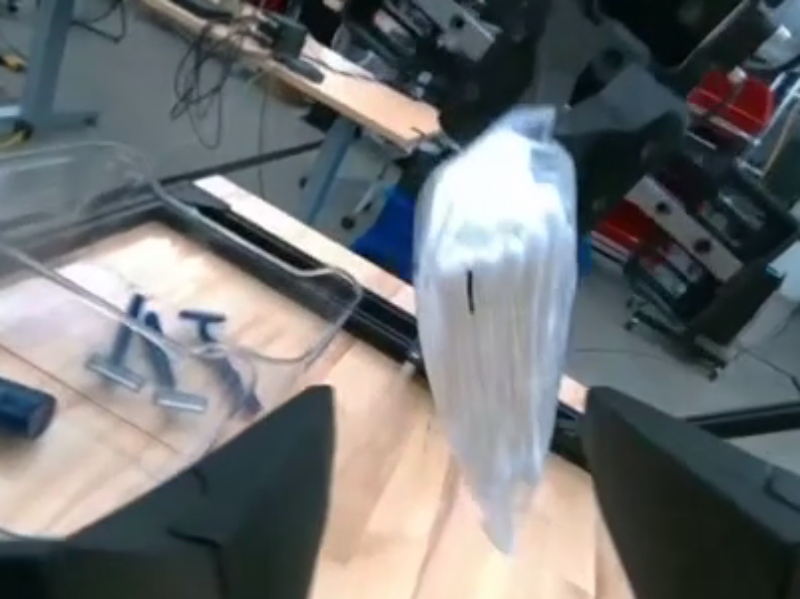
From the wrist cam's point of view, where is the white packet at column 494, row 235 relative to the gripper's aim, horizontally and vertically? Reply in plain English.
To line the gripper up with the white packet, it should move 8 mm right and 25 mm up.
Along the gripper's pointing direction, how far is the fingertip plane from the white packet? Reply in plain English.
The forward offset of the white packet from the gripper's fingertips along the tool axis is 30 mm.
